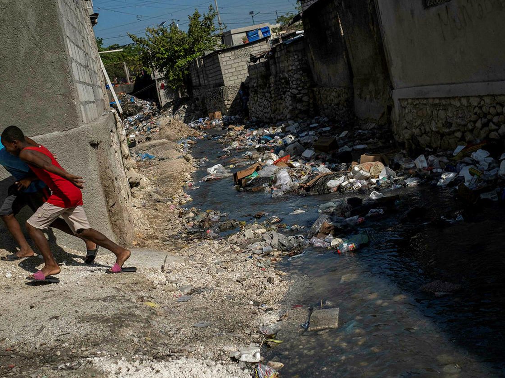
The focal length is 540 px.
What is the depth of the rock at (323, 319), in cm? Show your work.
Endpoints: (309, 320), (338, 318)
Actual size ≈ 22.1 cm
Size in pixels = √((338 − 309)² + (320 − 318)²) = 29 px
Distance = focal length × actual size ÷ size in pixels = 540 × 22.1 ÷ 29 = 411.5 cm
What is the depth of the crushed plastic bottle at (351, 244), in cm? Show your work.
Endpoints: (337, 250), (368, 236)
Actual size ≈ 35.1 cm
Size in pixels = √((368 − 337)² + (250 − 236)²) = 34 px
Distance = focal length × actual size ÷ size in pixels = 540 × 35.1 ÷ 34 = 557.5 cm
